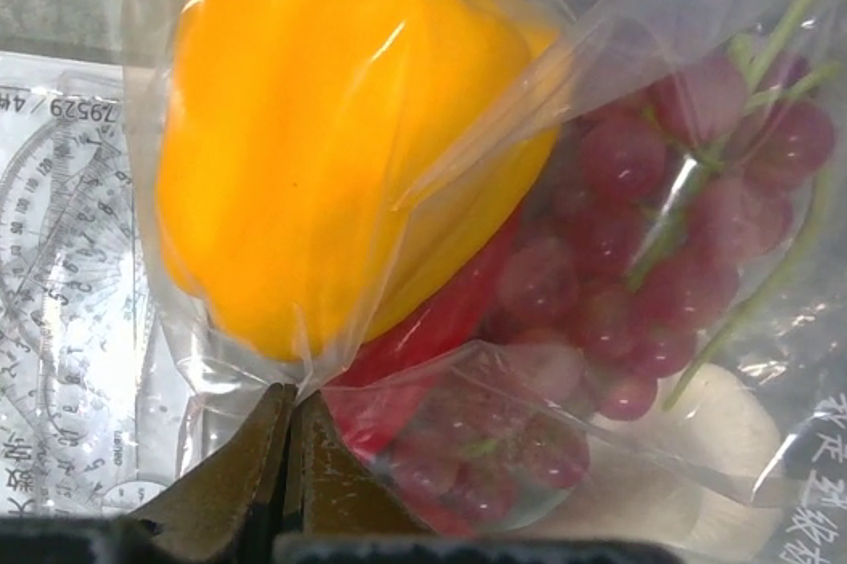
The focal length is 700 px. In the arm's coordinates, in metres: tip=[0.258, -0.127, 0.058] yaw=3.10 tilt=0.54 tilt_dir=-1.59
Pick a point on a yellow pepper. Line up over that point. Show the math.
Yellow pepper: pixel (344, 61)
Going straight down, the gripper lands at: (307, 315)
Offset right in the image: about 0.008 m
Offset up in the image: about 0.067 m
Image right, in the arm's axes = (cos(yaw), sin(yaw)) = (cos(3.10), sin(3.10)) = (-0.999, 0.042)
Image up, in the arm's axes = (-sin(yaw), cos(yaw)) = (-0.042, -0.999)
Move = offset right * image right + offset up * image up = 0.008 * (-0.999, 0.042) + 0.067 * (-0.042, -0.999) = (-0.011, -0.067) m
New position = tip + move = (0.258, -0.127) + (-0.011, -0.067) = (0.247, -0.194) m
Length of the move = sqrt((-0.011)^2 + (-0.067)^2) = 0.068 m
Lined up before moving (within 0.02 m)? 0.068 >= 0.02, so no
